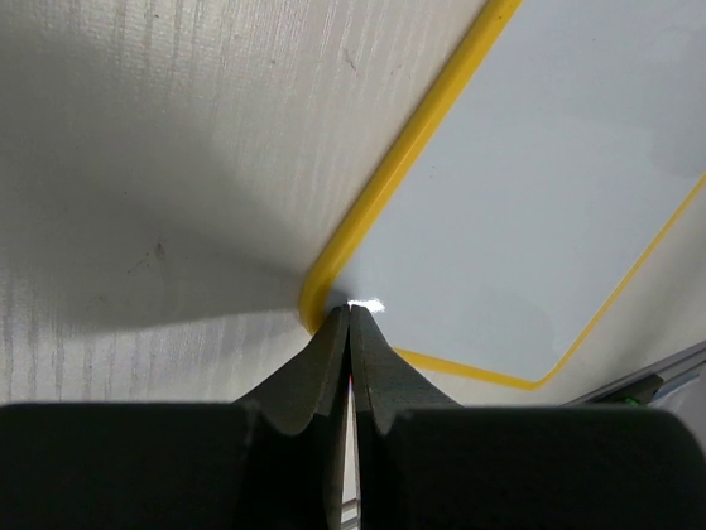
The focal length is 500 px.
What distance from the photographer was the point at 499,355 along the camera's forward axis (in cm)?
23.7

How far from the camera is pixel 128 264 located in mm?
107

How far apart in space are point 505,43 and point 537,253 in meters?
0.096

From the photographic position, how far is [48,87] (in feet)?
0.270

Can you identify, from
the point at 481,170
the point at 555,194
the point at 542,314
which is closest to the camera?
the point at 481,170

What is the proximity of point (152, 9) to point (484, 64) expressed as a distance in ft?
0.284

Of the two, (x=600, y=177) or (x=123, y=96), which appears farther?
(x=600, y=177)

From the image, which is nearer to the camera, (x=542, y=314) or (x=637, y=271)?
(x=542, y=314)

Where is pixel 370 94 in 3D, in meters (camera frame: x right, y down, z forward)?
(0.004, -0.041, 0.119)

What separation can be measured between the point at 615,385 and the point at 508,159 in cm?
31.5

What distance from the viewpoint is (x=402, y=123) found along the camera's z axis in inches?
5.08

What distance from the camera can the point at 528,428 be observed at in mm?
32

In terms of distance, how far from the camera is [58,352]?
0.109 meters

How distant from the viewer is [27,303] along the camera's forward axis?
0.099m

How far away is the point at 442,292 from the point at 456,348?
0.040 m

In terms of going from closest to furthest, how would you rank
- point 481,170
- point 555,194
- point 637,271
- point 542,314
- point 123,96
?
point 123,96 → point 481,170 → point 555,194 → point 542,314 → point 637,271

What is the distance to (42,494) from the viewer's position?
30mm

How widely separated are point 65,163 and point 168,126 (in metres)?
0.020

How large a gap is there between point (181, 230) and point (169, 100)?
0.094 feet

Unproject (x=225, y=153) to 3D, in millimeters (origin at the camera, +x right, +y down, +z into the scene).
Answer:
(-27, -24, 106)

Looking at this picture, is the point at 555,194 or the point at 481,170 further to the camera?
the point at 555,194

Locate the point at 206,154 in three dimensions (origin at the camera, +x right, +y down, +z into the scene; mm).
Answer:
(-31, -23, 104)

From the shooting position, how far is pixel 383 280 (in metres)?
0.157
